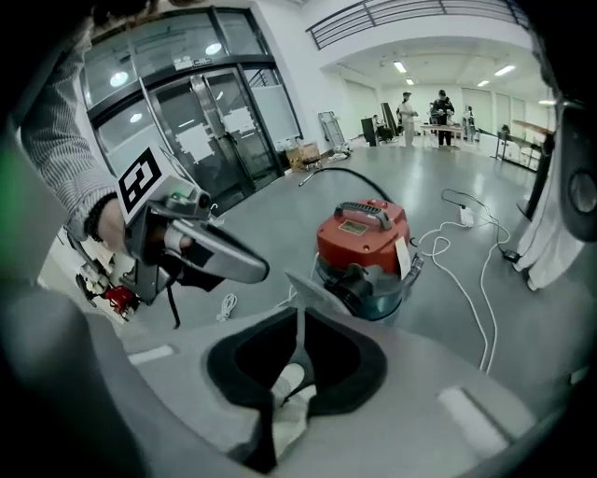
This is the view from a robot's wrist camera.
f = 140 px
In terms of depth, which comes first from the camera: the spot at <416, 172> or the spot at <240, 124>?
the spot at <416, 172>
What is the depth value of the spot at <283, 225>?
approx. 130 cm
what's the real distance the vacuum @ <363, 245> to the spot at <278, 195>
approx. 190 cm
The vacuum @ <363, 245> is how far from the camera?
approx. 27 cm
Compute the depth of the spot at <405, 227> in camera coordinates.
approx. 31 cm
